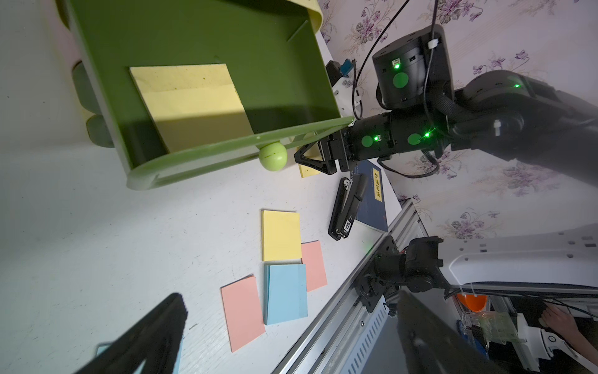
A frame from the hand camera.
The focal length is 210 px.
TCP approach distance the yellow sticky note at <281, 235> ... 9.0 in
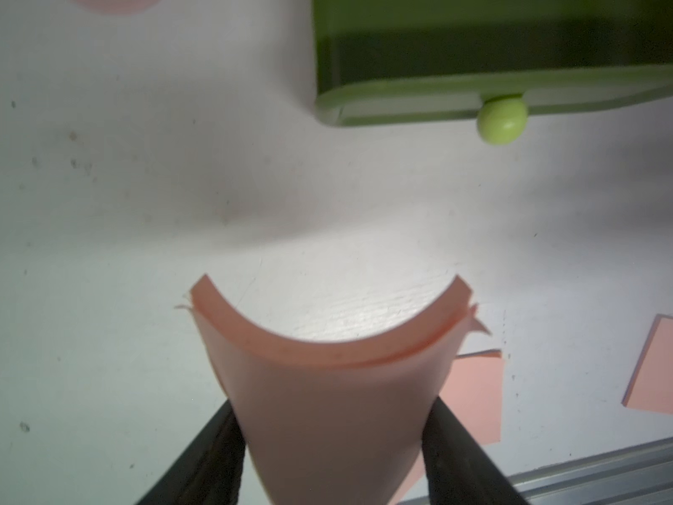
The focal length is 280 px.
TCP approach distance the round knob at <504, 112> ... 3.7 in
